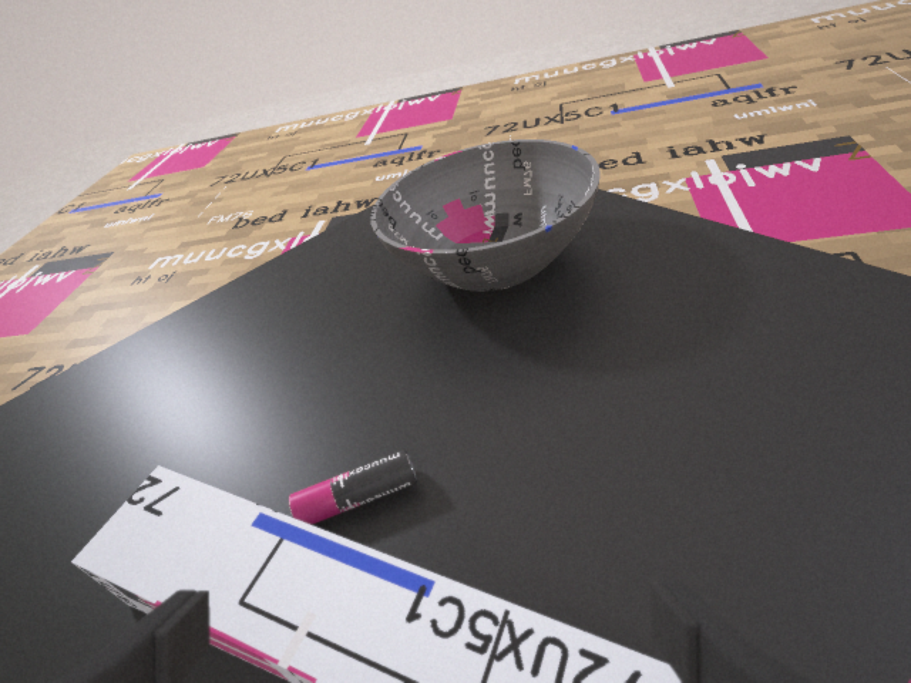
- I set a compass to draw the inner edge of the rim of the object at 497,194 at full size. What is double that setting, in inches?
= 4.9
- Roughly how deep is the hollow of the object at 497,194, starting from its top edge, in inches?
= 1.8
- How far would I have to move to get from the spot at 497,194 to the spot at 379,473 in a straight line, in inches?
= 8.7
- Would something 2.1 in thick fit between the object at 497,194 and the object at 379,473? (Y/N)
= Y
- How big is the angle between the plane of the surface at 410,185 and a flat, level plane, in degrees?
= 73
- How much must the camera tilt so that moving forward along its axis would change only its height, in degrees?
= 51
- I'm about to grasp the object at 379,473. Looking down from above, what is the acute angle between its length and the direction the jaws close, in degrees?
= 16
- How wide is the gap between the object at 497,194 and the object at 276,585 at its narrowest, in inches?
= 5.5
